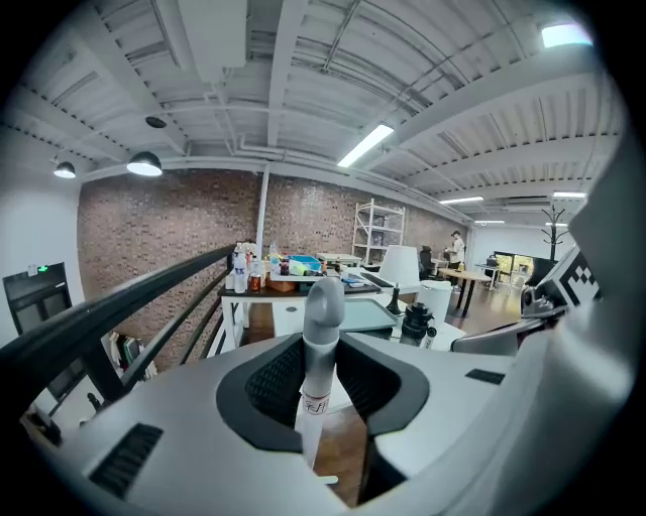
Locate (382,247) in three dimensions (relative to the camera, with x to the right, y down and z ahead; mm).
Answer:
(1449, -186, 3470)

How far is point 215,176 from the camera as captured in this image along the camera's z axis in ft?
8.206

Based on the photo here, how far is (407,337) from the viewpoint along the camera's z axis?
41.3 cm

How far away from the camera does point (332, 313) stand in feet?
0.269

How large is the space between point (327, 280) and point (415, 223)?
526.3cm

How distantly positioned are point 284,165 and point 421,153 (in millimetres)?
2939

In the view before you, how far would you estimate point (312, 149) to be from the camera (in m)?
2.926

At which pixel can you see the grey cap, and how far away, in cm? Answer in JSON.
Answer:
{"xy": [325, 301], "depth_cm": 8.4}

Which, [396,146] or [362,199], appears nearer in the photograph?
[396,146]

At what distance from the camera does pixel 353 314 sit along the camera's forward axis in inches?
21.81

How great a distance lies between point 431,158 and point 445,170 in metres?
0.480

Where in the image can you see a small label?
(315,406)

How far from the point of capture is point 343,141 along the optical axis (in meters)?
2.556

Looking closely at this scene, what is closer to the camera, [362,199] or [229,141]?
[229,141]

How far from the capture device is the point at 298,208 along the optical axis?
3214 mm

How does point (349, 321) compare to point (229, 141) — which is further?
point (229, 141)

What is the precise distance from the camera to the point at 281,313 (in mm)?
685

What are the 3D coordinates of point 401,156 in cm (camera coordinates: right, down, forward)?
(177.6, -218.9, 280.4)

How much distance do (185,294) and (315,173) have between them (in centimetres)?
379.5
